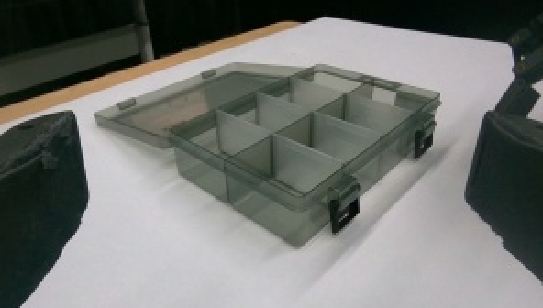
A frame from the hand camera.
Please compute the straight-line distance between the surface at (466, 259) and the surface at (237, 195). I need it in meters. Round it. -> about 0.15 meters
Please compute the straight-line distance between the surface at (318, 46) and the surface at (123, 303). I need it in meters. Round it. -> about 0.49 meters
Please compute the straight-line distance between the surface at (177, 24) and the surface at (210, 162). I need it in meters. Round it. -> about 1.98 meters
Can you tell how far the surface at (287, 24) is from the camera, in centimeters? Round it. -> about 81 centimeters
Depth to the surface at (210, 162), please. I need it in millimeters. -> about 271 millimeters
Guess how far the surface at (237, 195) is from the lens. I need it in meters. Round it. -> about 0.27 meters
